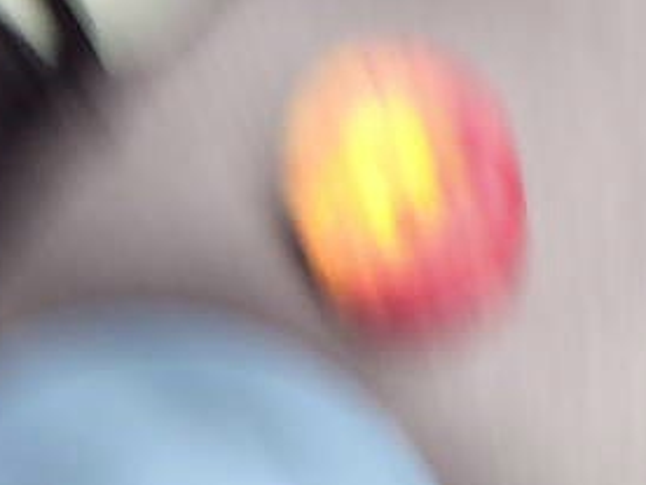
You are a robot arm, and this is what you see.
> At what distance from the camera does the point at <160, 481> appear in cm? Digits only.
34.0
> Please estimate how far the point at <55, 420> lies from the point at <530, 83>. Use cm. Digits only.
20.9
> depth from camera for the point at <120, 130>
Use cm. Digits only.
40.9
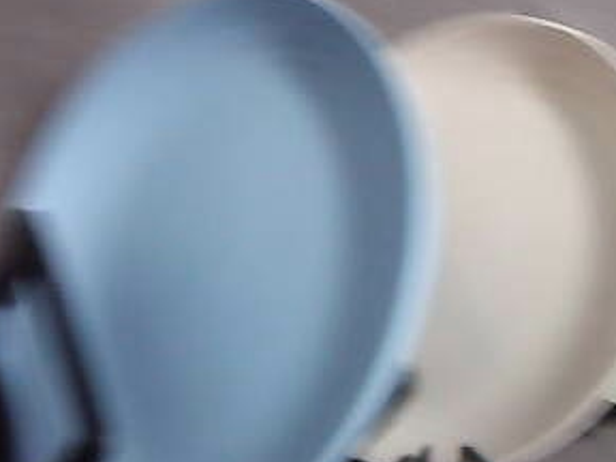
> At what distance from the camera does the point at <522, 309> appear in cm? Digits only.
38.4
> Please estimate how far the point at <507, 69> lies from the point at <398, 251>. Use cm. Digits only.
15.2
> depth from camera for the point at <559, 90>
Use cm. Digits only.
38.9
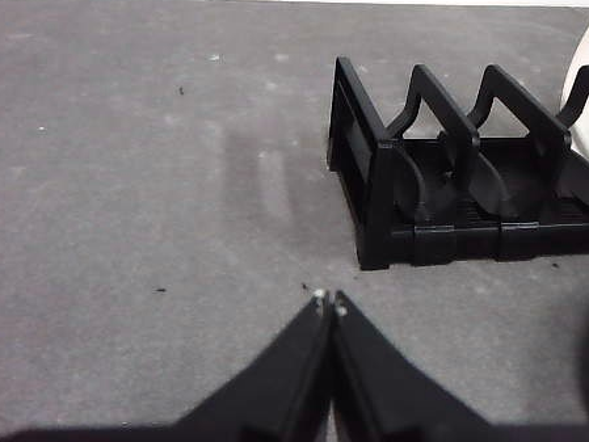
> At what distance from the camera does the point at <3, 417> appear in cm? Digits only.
24.5
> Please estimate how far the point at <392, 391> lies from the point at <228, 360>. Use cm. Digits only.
19.2
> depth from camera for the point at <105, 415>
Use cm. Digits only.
24.6
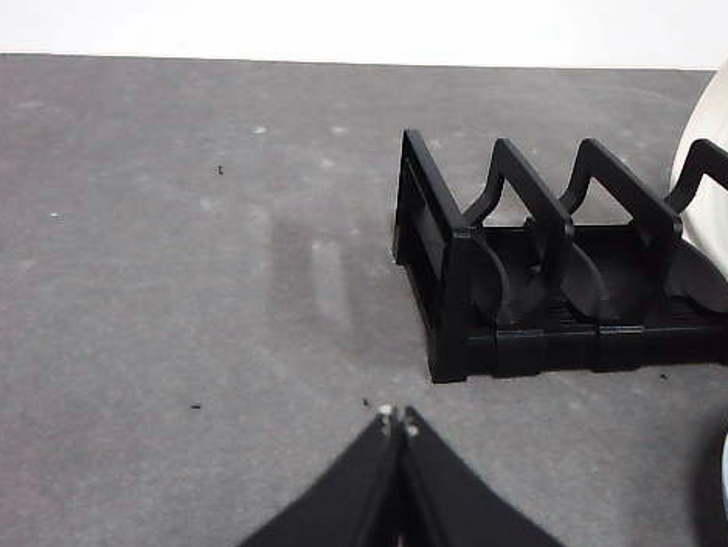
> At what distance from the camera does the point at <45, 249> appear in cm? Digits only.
40.0
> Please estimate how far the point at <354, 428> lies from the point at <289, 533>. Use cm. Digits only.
21.2
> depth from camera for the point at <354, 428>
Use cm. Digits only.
29.4
